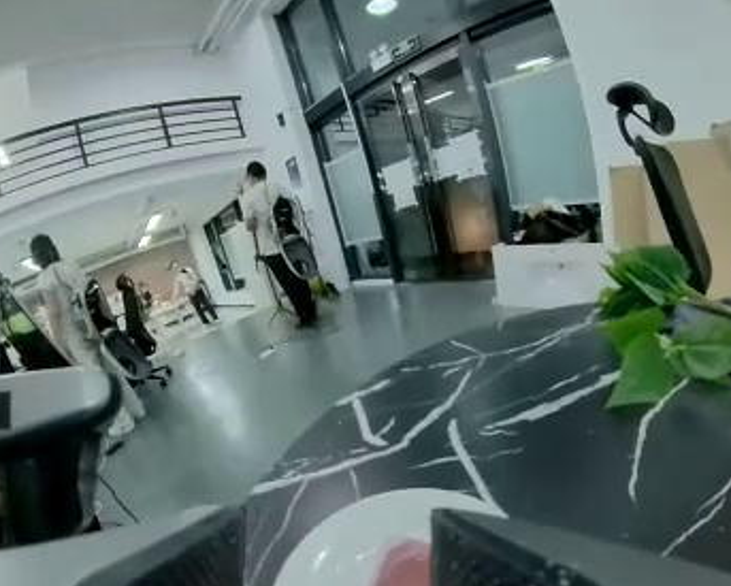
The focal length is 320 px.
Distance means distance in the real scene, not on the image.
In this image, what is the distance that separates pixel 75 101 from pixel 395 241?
197.09 inches

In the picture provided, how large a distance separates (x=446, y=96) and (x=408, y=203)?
4.289 feet

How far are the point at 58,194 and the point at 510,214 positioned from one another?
5382 millimetres

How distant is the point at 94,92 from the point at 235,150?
7.586 ft

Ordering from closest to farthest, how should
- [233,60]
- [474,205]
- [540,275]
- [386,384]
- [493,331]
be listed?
[386,384], [493,331], [540,275], [474,205], [233,60]

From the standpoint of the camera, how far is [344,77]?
13.028 ft

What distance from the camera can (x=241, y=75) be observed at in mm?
4701

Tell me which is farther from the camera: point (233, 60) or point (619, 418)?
point (233, 60)

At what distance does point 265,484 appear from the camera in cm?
24.2

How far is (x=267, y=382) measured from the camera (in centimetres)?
217.5

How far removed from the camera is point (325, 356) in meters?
2.45

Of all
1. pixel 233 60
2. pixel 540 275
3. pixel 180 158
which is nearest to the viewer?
pixel 540 275

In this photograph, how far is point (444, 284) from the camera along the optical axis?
152.31 inches

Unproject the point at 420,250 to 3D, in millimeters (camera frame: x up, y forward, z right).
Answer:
(551, 4167, 710)

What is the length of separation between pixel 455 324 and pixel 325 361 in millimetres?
1065

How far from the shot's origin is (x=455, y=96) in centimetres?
321.4

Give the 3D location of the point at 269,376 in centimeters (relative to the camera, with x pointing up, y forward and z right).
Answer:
(-61.7, 228.6, -72.1)

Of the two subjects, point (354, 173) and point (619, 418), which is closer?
point (619, 418)

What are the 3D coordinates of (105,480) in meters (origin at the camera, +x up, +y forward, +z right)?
(-0.988, 1.236, -1.430)

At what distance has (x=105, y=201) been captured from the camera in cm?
356.9

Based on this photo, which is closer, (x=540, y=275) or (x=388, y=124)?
(x=540, y=275)

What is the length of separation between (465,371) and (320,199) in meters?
4.69

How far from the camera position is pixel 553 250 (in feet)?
7.75
